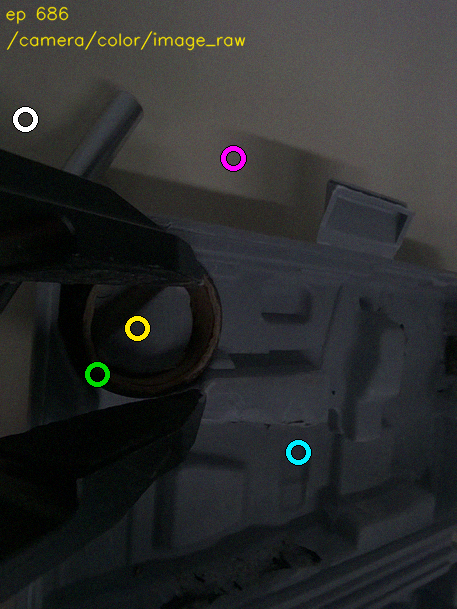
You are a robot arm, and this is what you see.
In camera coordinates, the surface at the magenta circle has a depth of 119 millimeters.
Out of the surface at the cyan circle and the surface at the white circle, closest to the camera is the surface at the white circle.
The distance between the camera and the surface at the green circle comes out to 89 millimeters.
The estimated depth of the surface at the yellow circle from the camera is 98 millimeters.
